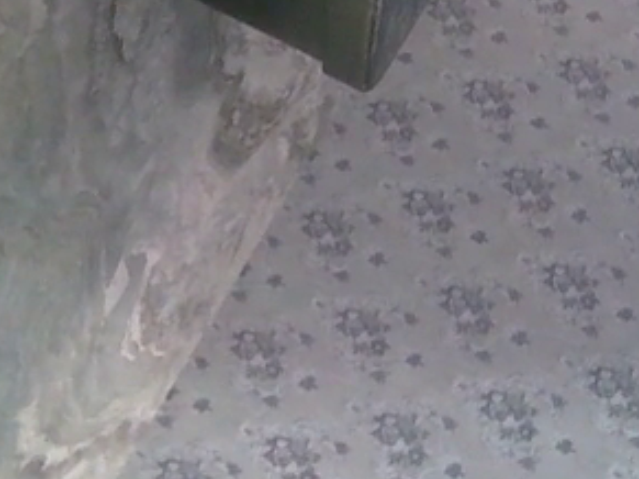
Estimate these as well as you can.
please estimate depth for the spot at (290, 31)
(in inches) 9.7
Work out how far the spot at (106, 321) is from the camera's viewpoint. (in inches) 16.5
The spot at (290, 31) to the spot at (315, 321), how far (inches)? 19.4
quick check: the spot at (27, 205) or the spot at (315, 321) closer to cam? spot at (27, 205)
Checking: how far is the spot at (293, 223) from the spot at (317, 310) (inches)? 3.0
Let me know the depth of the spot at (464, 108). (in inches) 30.0
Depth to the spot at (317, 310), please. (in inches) 28.5
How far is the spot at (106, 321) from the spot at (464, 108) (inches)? 17.4
